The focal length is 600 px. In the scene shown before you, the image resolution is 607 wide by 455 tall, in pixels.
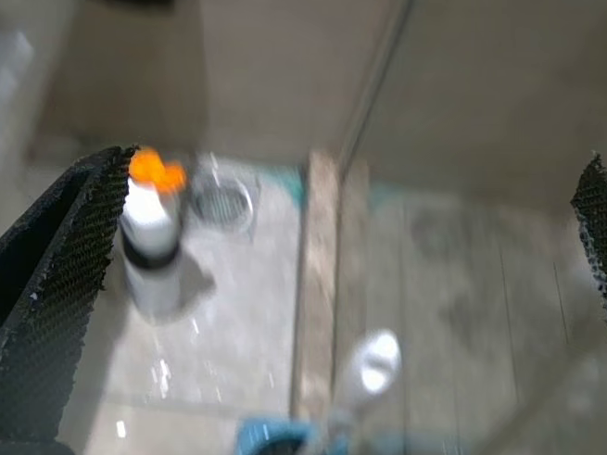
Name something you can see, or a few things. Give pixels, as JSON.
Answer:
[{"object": "orange cap", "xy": [145, 168]}, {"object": "brush handle", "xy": [372, 365]}]

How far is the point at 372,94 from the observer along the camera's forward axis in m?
0.68

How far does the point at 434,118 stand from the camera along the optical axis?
0.70m

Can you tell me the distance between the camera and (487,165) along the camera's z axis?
2.521ft

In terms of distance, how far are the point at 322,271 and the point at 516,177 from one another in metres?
0.28

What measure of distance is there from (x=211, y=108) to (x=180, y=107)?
3.9cm

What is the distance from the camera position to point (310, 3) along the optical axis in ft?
2.00

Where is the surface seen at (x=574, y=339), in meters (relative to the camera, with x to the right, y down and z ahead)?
(0.363, 0.149, 0.815)

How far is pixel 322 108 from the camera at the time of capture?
28.73 inches

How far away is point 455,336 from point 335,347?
166 mm

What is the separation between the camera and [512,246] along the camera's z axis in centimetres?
86.8

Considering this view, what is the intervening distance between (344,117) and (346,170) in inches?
3.30

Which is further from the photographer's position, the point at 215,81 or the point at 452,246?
the point at 452,246

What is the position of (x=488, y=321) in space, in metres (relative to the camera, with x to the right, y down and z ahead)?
(0.245, 0.122, 0.803)

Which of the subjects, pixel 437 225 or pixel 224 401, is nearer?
pixel 224 401

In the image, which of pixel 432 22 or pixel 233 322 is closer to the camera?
pixel 432 22

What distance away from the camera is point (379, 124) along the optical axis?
71.7cm

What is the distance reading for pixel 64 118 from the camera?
0.77 meters
